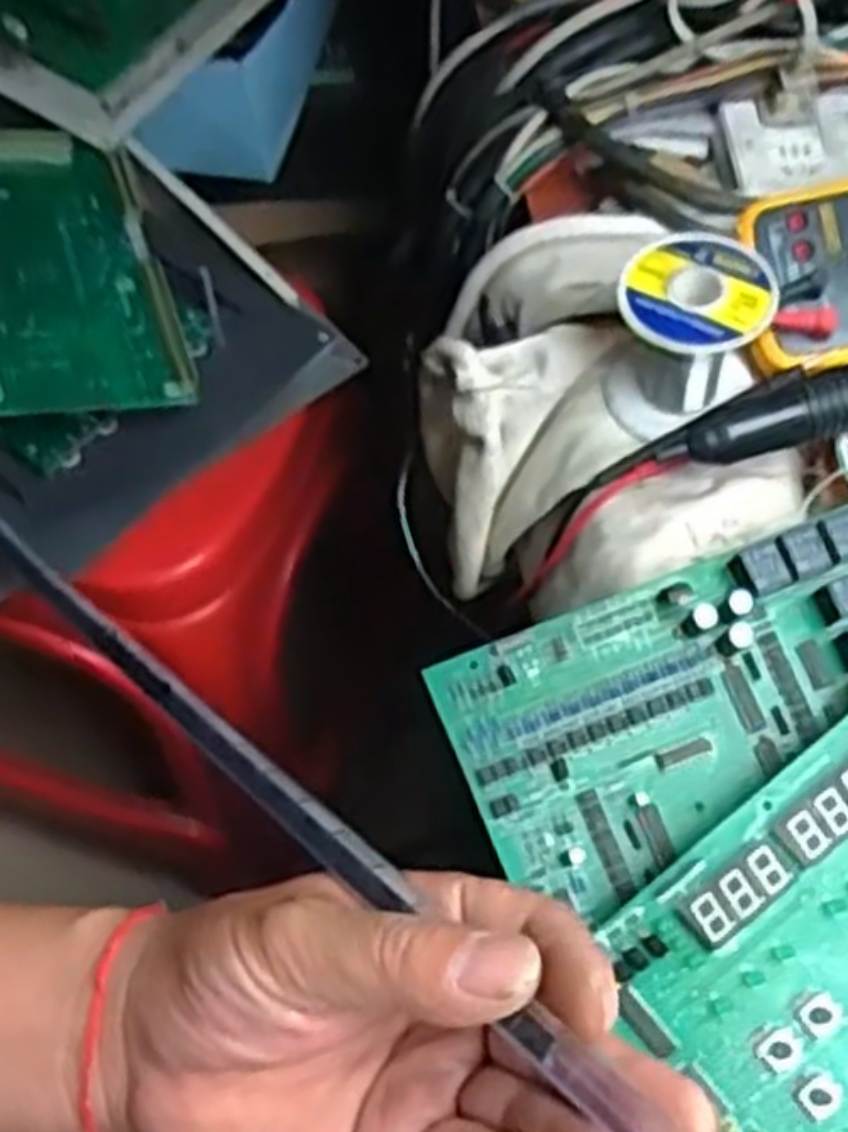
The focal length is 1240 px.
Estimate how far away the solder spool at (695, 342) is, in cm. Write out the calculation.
Edges: (667, 234), (666, 432)
Actual size ≈ 8.7 cm
Apparent size = √((667 − 666)² + (432 − 234)²) = 198 px
Distance from the camera = focal length × actual size ÷ apparent size = 1240 × 8.7 ÷ 198 = 54.5 cm
